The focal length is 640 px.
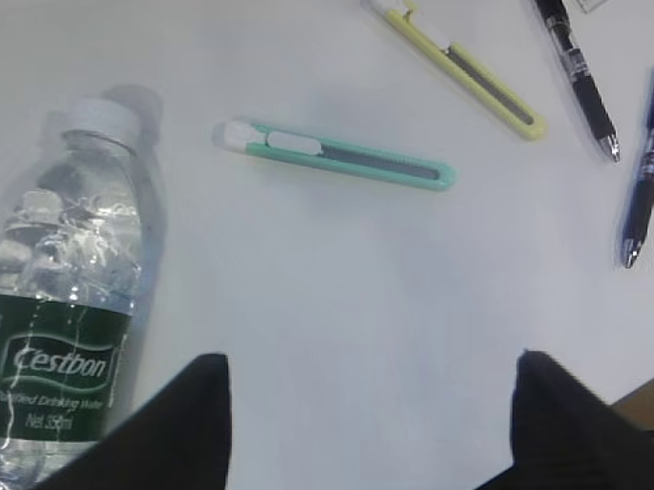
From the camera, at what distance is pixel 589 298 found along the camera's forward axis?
1.184 ft

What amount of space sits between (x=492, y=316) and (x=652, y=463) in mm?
276

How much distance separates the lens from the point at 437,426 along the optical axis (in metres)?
0.336

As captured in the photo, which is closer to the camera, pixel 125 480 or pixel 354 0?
pixel 125 480

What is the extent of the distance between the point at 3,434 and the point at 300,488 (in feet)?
0.449

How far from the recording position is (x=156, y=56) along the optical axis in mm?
352

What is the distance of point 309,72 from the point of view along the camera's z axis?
1.189 ft

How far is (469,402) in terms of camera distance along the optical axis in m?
0.341

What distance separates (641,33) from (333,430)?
308 millimetres

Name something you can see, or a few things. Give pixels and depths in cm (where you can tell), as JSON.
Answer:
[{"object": "water bottle", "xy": [53, 316]}, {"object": "green knife", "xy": [336, 153], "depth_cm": 34.8}]

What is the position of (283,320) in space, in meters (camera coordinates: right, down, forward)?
(-0.022, 0.039, 0.335)

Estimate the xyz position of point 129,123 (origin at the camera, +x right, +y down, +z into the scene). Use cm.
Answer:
(-9.3, -5.7, 30.8)

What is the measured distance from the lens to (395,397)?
0.336 m

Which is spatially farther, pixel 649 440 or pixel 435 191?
pixel 435 191

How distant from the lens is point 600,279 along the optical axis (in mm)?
364

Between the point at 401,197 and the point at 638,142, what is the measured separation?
0.508 ft

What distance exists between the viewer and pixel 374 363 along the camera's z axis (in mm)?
338
